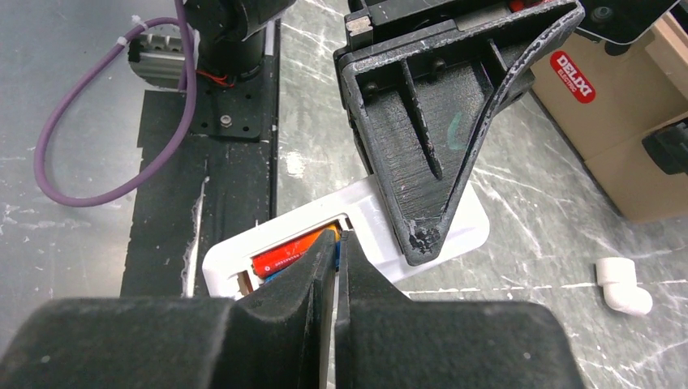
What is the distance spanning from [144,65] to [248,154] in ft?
0.434

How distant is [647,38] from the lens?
36.0 cm

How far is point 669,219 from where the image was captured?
0.504m

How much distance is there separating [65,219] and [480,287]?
402 mm

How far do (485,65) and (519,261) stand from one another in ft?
1.061

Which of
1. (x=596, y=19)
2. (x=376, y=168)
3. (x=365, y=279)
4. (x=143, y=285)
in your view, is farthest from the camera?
(x=143, y=285)

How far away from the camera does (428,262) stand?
5.51 inches

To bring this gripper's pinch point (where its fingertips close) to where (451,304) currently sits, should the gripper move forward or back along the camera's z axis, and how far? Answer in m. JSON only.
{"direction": "back", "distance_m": 0.116}

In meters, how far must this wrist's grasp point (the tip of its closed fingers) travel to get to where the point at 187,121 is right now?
0.199

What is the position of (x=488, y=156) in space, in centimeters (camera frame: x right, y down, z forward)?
(17.8, -4.8, 45.2)

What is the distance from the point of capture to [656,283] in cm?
45.5

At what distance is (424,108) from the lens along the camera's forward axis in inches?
5.85

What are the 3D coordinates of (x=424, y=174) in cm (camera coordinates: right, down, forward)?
(3.0, -0.7, 14.4)

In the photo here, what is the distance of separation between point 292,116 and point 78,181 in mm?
210

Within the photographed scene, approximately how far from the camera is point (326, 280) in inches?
3.58

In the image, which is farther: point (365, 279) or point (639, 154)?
point (639, 154)

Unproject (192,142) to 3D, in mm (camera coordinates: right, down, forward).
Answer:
(-155, -50, 345)

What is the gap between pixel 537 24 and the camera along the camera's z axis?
0.473 ft

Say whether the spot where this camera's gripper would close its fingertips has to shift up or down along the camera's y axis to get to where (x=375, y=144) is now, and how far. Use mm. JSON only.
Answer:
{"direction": "up", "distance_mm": 38}

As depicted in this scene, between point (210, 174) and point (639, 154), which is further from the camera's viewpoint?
point (639, 154)

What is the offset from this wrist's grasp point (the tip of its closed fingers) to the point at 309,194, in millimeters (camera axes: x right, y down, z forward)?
(-37, -17, 218)

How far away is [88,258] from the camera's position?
0.948ft

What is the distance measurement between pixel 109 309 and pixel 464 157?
0.134 m

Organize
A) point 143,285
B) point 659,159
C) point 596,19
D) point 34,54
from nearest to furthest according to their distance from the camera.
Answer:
point 596,19 → point 143,285 → point 34,54 → point 659,159

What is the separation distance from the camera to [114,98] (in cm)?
34.2

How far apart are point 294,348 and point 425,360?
27 millimetres

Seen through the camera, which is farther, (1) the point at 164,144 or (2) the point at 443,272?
(2) the point at 443,272
